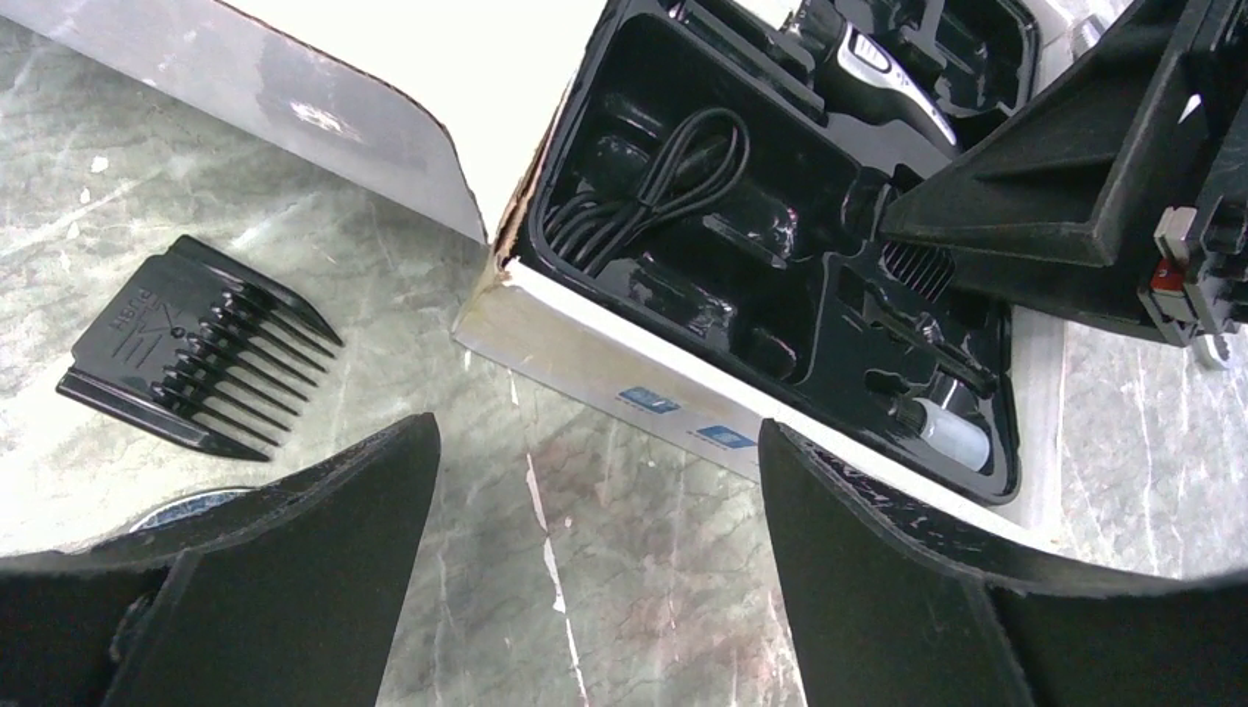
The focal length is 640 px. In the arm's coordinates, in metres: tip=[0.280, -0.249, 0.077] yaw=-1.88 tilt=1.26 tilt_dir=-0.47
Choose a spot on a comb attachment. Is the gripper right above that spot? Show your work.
Comb attachment: pixel (205, 346)
Going straight down, the gripper lands at: (514, 469)
Offset right in the image ~ -0.089 m
Offset up in the image ~ 0.023 m
Image right, in the arm's axes = (cos(yaw), sin(yaw)) = (cos(-1.88), sin(-1.88)) = (-0.304, -0.953)
Image up, in the arm's axes = (-sin(yaw), cos(yaw)) = (0.953, -0.304)
Move = offset right * image right + offset up * image up = -0.089 * (-0.304, -0.953) + 0.023 * (0.953, -0.304) = (0.049, 0.078) m
Goal = tip + move = (0.280, -0.249) + (0.049, 0.078) = (0.329, -0.171) m
Distance to move = sqrt(0.049**2 + 0.078**2) = 0.092 m
Lined up (within 0.02 m)? 0.092 >= 0.02, so no
